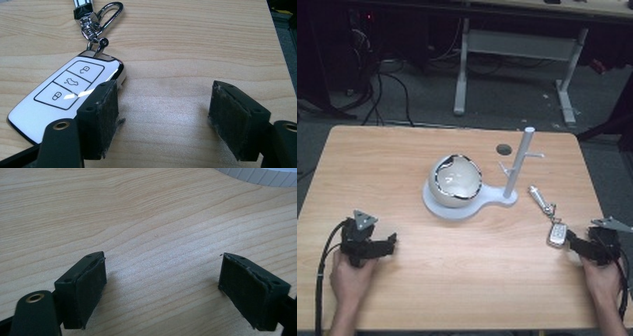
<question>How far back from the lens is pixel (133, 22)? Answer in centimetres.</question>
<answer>15.1</answer>
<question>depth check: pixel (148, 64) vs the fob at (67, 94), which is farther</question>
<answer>pixel (148, 64)</answer>
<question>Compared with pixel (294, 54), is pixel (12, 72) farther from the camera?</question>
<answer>Nope</answer>
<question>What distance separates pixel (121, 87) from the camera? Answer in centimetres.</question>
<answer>11.8</answer>
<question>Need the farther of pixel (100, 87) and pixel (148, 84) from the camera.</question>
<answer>pixel (148, 84)</answer>
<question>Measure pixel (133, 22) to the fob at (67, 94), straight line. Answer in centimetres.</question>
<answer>8.7</answer>
